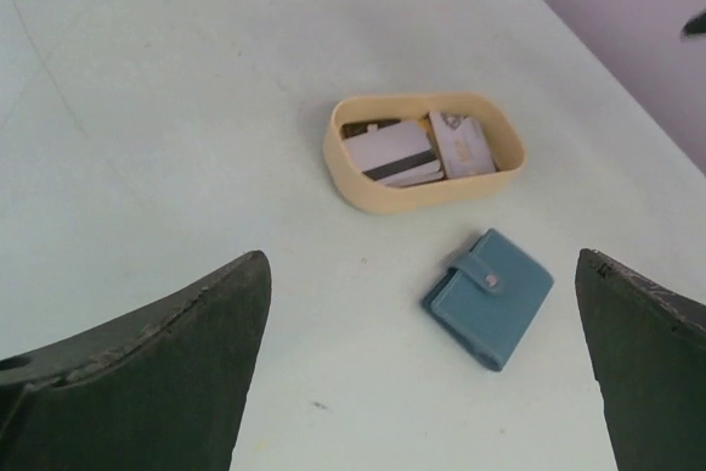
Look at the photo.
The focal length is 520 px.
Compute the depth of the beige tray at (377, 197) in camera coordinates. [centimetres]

41.4 cm.

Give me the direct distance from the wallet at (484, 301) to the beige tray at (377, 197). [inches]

4.6 in.

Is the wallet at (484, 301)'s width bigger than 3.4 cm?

Yep.

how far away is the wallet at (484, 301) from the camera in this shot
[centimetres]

41.0 cm.

